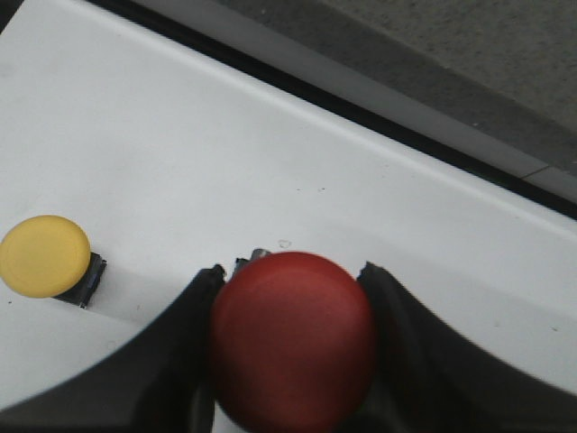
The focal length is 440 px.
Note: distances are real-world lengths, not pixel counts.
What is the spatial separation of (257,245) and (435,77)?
0.164 m

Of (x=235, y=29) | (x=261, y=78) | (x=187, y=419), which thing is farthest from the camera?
(x=261, y=78)

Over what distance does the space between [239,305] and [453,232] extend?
0.298 meters

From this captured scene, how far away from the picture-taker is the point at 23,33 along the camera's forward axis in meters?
0.306

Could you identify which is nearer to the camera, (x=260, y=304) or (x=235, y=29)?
(x=260, y=304)

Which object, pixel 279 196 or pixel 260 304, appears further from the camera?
pixel 279 196

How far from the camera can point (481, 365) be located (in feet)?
0.241

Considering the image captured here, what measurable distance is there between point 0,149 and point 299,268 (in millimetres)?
260

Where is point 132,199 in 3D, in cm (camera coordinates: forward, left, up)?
(29.4, 10.4, -0.2)

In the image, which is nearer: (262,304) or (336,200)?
(262,304)

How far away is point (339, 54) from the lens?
0.299 metres

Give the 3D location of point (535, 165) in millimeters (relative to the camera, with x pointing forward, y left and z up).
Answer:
(357, -197, 25)

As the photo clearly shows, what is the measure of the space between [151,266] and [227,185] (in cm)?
7.6

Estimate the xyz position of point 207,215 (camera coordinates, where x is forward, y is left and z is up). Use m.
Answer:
(0.306, 0.056, -0.013)

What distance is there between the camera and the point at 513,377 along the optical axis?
0.069m

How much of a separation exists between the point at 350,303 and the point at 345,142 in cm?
26.5

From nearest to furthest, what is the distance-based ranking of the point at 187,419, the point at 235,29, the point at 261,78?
the point at 187,419 < the point at 235,29 < the point at 261,78

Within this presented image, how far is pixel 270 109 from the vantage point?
1.128ft

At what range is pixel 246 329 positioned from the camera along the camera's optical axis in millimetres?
96

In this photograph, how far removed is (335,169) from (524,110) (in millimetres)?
133

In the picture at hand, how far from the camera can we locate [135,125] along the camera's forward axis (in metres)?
0.310

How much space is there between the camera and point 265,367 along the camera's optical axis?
0.093 metres

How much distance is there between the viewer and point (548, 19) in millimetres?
320
